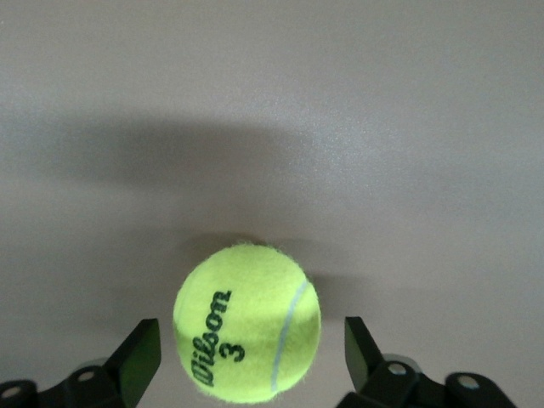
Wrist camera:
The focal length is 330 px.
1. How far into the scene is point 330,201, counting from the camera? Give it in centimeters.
Looks like 17.8 centimeters.
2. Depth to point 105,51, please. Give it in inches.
Its depth is about 6.2 inches.
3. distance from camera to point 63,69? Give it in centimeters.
15.7 centimeters or so.
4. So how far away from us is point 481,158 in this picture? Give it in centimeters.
Point 481,158 sits about 17.9 centimeters away.
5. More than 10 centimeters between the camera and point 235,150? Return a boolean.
true
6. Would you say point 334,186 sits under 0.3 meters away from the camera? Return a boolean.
true
